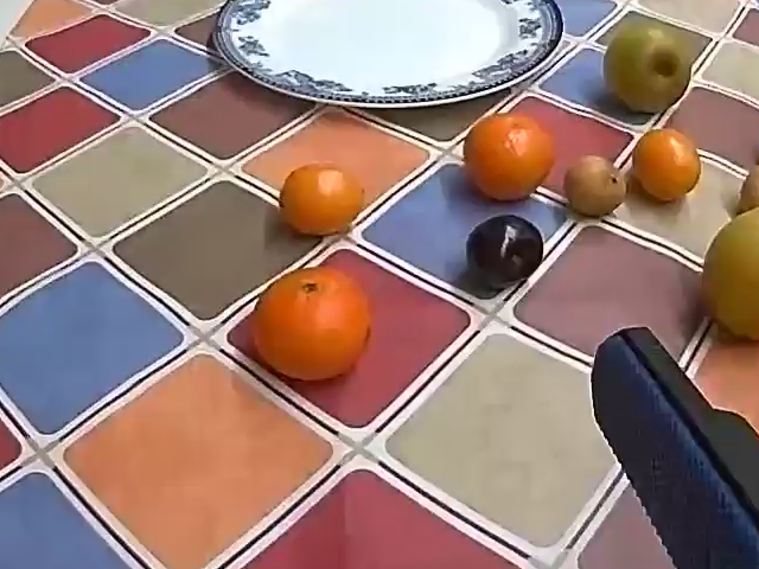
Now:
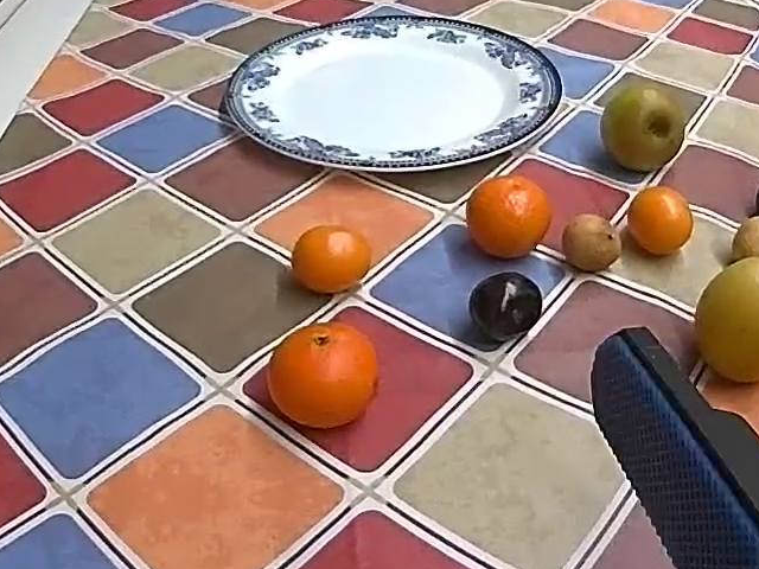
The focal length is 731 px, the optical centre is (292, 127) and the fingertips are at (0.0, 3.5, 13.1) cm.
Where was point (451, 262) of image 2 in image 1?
[447, 203]
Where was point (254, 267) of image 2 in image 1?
[241, 207]
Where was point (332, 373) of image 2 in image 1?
[321, 321]
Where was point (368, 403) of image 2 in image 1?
[359, 354]
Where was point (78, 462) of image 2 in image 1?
[55, 416]
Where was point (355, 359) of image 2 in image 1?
[345, 307]
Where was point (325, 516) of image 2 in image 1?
[313, 475]
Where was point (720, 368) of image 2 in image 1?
[728, 323]
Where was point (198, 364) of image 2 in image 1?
[181, 311]
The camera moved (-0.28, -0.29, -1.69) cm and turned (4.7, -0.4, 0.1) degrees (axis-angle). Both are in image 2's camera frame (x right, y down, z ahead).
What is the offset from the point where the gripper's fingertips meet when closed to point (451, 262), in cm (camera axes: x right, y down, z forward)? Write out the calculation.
Match in image 1: (447, 203)
Lens distortion: small
With the camera's turn undone = (447, 203) rotated by (-4.7, 0.4, -0.1) degrees = (454, 264)
Parallax in x = 454 − 451 = 3 px, too small to triangulate
Estimated depth ≈ 33.4 cm
Right of the camera ≈ 7.5 cm
Down from the camera ≈ 6.4 cm
From the fingertips = (right, down, depth) − fingertips = (7.5, 6.4, 33.4) − (0.0, 3.5, 13.1) = (7.5, 2.9, 20.3) cm
Is that point where the fingertips would close? no
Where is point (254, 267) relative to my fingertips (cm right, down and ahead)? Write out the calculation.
Match in image 1: (241, 207)
Lens distortion: small
With the camera's turn undone = (241, 207) rotated by (-4.7, 0.4, -0.1) degrees = (246, 268)
Parallax in x = 246 − 254 = -8 px, too small to triangulate
Estimated depth ≈ 34.4 cm
Right of the camera = (x − centre x) × depth / focal length = (254 − 292) × 34.4 / 731 = -1.8 cm
Down from the camera = (y − centre y) × depth / focal length = (267 − 127) × 34.4 / 731 = 6.6 cm
From the fingertips = (right, down, depth) − fingertips = (-1.8, 6.6, 34.4) − (0.0, 3.5, 13.1) = (-1.8, 3.1, 21.3) cm
Is that point where the fingertips would close? no
